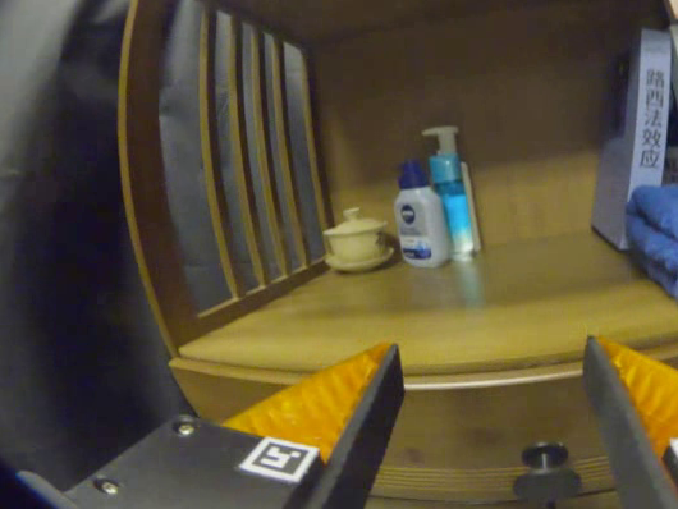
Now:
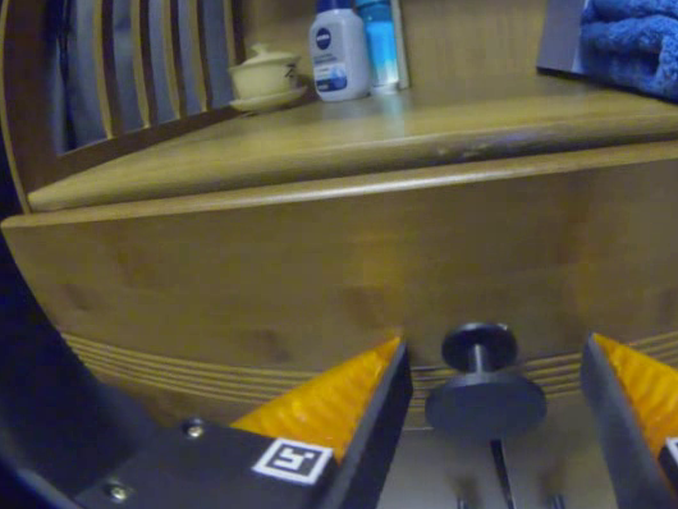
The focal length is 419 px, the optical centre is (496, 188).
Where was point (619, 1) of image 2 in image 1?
[655, 212]
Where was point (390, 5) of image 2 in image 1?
[462, 179]
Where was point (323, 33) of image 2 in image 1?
[407, 209]
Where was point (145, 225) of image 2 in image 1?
hidden
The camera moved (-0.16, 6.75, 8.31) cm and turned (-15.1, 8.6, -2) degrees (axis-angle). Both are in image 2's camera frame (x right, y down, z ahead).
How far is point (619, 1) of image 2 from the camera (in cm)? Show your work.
Match in image 1: (655, 212)
Lens distortion: too large to triangulate
Depth: about 21.4 cm
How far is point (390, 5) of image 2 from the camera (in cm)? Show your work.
Match in image 1: (462, 179)
Lens distortion: too large to triangulate
Depth: about 37.9 cm
